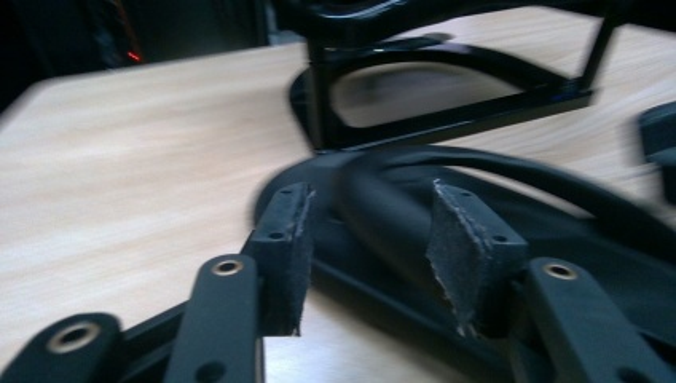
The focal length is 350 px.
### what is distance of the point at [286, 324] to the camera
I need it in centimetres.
7.6cm.

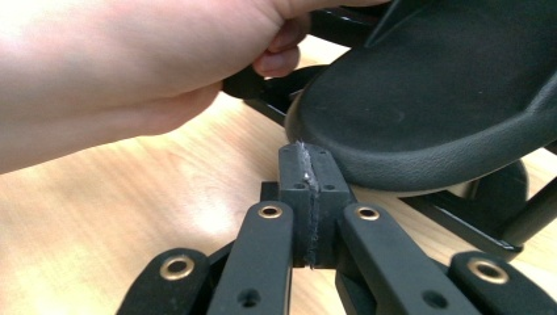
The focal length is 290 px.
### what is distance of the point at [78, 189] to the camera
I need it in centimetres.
18.5cm.

